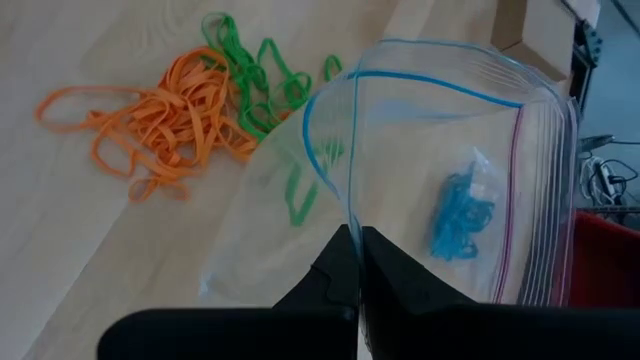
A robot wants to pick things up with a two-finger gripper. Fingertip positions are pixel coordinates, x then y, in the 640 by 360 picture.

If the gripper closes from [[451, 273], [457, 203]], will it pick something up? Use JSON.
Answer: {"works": false, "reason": "finger_hits_object"}

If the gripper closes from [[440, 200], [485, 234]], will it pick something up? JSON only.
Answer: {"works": true}

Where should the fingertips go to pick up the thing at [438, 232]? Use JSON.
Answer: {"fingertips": [[433, 213], [482, 235]]}

